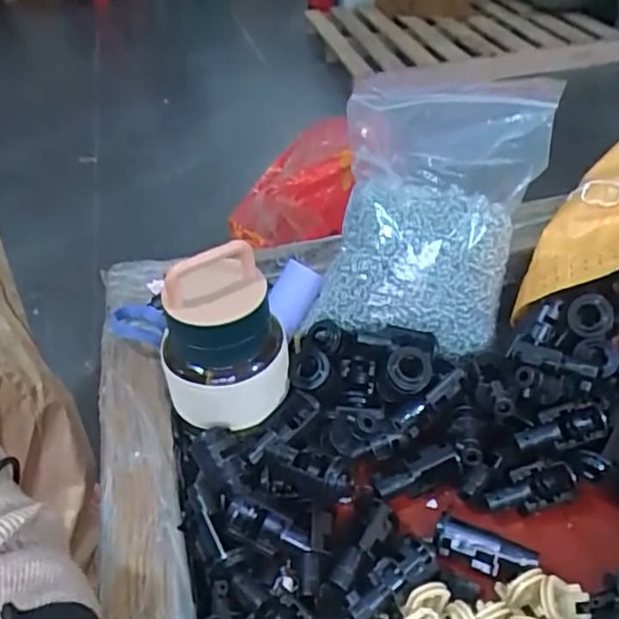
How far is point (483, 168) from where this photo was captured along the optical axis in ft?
1.488

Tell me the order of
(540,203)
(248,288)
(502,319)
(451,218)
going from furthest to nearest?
(540,203), (502,319), (451,218), (248,288)

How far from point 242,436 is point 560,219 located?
26.8 cm

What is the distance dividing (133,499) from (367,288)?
19.6cm

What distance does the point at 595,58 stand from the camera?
2.396 metres

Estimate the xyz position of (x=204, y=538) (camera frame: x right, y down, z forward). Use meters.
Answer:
(-0.056, 0.123, 0.331)

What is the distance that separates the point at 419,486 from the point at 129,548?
169mm

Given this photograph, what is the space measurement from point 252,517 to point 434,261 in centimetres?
19.6

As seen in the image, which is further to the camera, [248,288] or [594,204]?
[594,204]

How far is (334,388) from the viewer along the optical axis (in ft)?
1.302

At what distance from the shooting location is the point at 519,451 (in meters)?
0.354

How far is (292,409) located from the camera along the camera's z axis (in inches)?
15.47

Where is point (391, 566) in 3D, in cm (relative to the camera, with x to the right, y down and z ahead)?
(4.2, 13.2, 31.7)

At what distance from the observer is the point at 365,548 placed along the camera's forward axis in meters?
0.324

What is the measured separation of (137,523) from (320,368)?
140 millimetres

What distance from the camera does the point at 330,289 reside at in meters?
0.433

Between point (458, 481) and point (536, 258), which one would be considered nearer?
point (458, 481)

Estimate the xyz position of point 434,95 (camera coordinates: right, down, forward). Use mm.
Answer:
(85, -145, 420)

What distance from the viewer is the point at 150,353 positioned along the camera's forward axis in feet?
1.481

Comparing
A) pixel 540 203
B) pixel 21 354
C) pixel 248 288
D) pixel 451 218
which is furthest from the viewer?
pixel 21 354

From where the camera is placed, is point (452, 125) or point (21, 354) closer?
point (452, 125)

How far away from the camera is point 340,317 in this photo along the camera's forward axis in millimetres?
427

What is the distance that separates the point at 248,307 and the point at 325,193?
0.514 meters
